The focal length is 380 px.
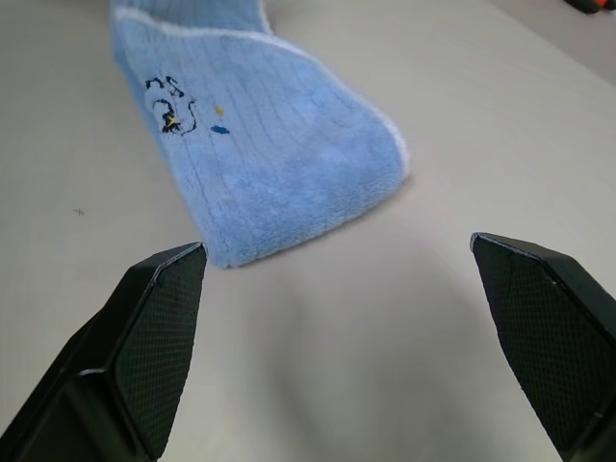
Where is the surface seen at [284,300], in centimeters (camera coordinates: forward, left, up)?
(16.8, 0.9, -3.1)

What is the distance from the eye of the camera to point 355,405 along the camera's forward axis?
0.15 meters

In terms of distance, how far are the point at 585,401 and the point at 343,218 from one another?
0.14m

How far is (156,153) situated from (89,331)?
0.17 metres

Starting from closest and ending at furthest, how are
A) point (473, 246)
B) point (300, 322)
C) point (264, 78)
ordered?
point (473, 246) < point (300, 322) < point (264, 78)

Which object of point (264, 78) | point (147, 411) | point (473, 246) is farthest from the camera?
point (264, 78)

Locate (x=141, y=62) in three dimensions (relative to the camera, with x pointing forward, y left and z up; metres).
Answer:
(0.224, 0.098, 0.101)

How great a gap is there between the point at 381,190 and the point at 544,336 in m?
0.14

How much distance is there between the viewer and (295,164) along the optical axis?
202 millimetres

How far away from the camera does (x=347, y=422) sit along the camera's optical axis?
0.14 meters

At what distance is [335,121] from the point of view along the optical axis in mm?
228

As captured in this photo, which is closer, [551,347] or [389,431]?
[551,347]

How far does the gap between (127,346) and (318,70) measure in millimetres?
234

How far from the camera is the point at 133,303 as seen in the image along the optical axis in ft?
0.22

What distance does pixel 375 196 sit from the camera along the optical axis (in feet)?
0.66

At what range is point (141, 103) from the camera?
0.22m

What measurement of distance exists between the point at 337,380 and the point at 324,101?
165 mm

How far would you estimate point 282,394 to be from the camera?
0.475ft

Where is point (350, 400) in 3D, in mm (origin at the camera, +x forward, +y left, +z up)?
(147, -18, -66)

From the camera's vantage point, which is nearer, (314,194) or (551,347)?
(551,347)

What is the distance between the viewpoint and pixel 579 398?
0.207 feet

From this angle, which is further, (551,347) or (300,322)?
(300,322)
